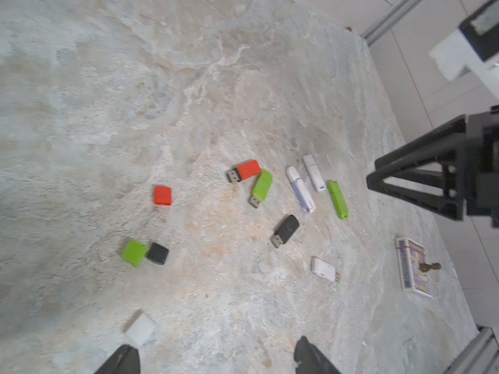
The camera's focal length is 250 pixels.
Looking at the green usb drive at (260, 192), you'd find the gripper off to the left in this shot.
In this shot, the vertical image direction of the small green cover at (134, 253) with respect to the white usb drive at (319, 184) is down.
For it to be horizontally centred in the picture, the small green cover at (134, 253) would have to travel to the right.
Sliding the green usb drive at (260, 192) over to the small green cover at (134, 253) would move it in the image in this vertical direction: down.
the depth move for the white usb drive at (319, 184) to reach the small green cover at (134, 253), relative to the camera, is closer
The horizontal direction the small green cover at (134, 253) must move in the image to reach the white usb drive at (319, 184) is right.
